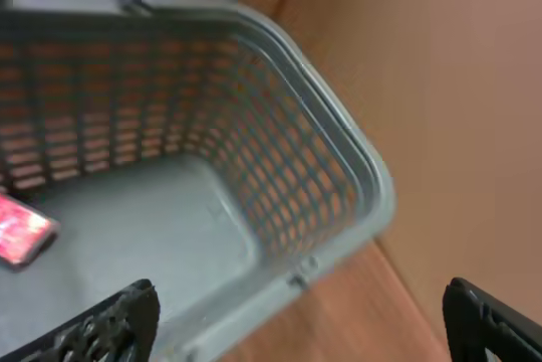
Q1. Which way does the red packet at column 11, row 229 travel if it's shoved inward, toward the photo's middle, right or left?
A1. Right.

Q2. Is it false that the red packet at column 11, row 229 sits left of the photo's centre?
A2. No.

